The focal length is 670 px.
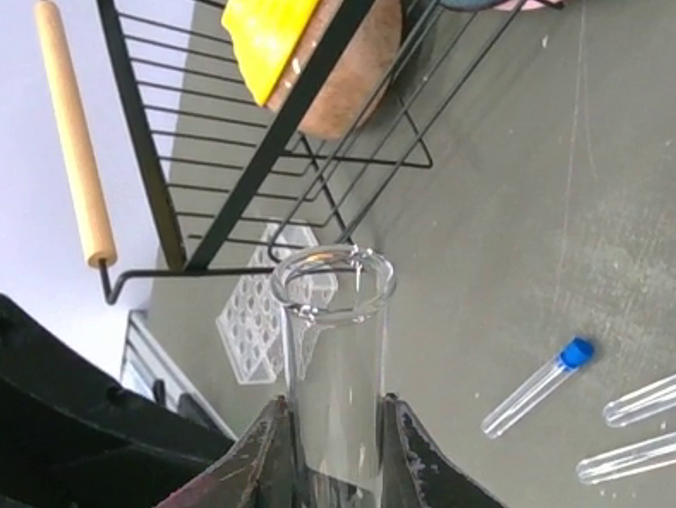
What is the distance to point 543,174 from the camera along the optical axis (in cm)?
38.3

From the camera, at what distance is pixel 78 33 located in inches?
30.34

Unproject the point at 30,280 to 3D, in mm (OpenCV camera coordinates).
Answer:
(-380, 34, 838)

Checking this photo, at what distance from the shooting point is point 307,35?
439 mm

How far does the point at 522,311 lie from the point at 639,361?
3.07 inches

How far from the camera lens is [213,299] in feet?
2.371

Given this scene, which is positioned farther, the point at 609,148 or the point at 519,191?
the point at 519,191

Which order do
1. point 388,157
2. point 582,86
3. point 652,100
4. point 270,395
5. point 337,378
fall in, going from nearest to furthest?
1. point 337,378
2. point 652,100
3. point 582,86
4. point 388,157
5. point 270,395

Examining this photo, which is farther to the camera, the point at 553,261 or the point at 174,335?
the point at 174,335

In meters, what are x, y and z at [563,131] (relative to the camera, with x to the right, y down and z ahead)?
(0.125, -0.067, 0.375)

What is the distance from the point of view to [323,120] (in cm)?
47.2

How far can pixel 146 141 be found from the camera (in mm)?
479

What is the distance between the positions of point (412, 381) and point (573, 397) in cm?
13.1

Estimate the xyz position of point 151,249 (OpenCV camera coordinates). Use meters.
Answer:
(-0.244, -0.004, 0.895)

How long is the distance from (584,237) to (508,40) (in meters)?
0.133

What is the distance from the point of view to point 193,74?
0.784m

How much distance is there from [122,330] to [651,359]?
0.758 metres

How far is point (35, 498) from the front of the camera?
0.537 feet

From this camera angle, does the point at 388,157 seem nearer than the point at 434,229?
No

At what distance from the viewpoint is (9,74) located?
0.753 m

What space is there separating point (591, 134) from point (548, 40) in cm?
6.5

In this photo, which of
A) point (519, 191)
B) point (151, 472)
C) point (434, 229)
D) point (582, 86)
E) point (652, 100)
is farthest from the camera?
point (434, 229)

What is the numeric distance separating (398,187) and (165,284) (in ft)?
1.463
